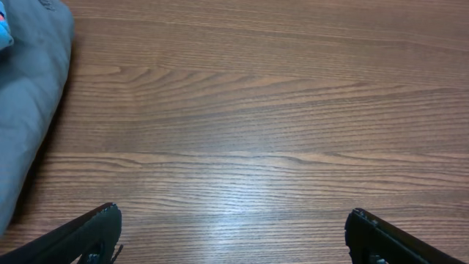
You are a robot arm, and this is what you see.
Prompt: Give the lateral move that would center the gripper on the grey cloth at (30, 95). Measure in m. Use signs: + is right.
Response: -0.195

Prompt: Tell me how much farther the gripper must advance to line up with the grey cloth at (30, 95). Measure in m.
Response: 0.146

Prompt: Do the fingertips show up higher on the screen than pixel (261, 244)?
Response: yes

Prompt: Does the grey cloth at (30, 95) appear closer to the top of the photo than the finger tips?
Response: yes

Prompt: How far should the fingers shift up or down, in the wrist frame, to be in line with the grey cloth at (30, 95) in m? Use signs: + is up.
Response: 0.005

